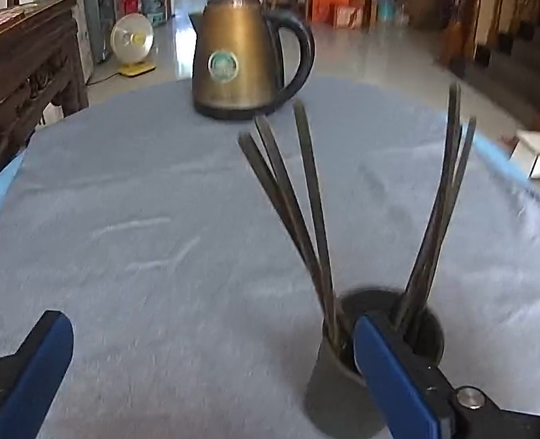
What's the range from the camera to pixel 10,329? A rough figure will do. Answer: about 0.32 meters
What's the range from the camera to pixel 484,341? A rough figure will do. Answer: about 0.35 meters
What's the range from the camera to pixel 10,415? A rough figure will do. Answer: about 0.06 meters
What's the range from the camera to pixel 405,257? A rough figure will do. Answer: about 0.44 meters
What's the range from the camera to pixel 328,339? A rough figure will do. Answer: about 0.24 meters
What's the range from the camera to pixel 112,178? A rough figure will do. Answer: about 0.53 meters
